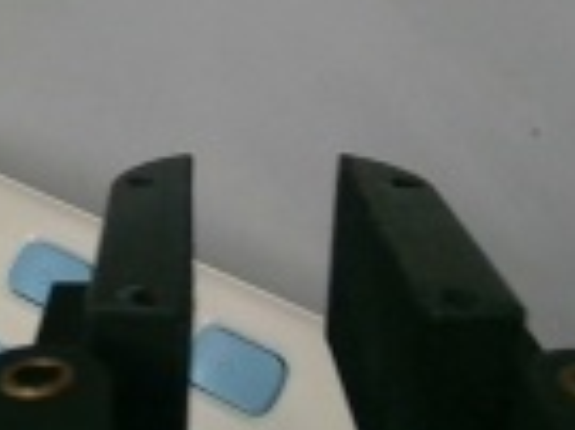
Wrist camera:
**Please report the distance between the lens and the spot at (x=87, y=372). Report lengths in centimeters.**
Around 7.1 cm.

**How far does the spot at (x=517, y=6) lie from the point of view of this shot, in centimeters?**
Around 21.8 cm.

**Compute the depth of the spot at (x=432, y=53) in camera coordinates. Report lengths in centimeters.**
Around 21.8 cm.

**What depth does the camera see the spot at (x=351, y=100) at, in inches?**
Around 8.6 in.

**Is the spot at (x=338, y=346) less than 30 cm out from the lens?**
Yes.

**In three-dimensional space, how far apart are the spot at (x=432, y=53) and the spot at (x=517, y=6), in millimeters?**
Around 22 mm.

